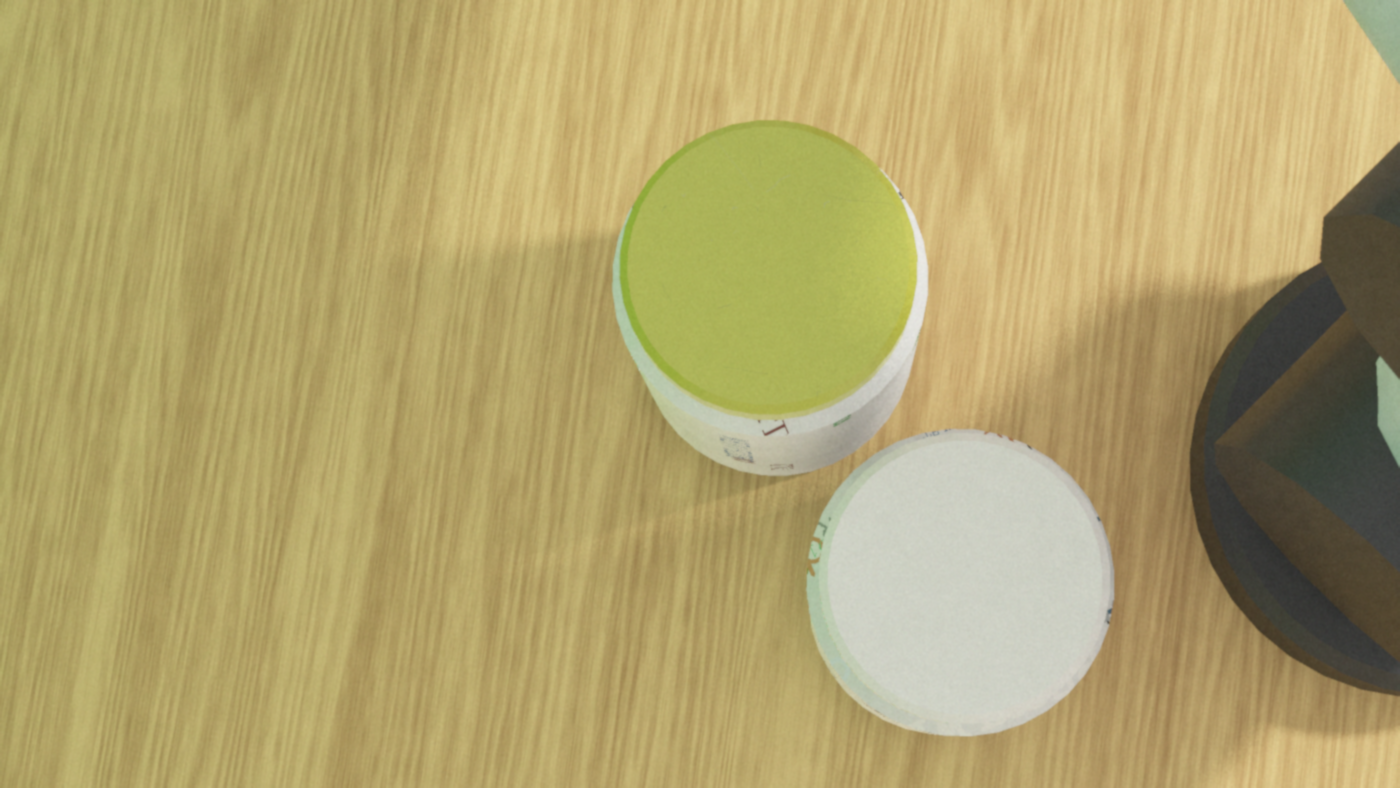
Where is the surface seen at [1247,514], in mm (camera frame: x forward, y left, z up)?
(673, -139, -31)

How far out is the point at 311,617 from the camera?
71.6 centimetres

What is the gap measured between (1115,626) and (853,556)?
5.18 inches

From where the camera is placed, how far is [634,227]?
59.8cm

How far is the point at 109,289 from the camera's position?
2.392 ft

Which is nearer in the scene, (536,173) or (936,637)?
(936,637)

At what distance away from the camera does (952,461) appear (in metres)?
0.602

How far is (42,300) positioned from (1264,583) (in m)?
0.336

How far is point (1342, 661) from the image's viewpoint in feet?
2.194

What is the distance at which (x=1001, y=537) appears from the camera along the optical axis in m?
0.600

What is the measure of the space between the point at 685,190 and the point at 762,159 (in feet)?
0.061

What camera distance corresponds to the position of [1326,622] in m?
0.669

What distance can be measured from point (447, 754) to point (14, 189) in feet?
0.646

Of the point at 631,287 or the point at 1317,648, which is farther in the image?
the point at 1317,648

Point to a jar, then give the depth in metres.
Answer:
(959,583), 0.599 metres

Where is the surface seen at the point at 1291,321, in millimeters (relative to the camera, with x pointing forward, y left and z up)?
(678, -151, 19)

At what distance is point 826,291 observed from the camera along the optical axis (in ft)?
1.950
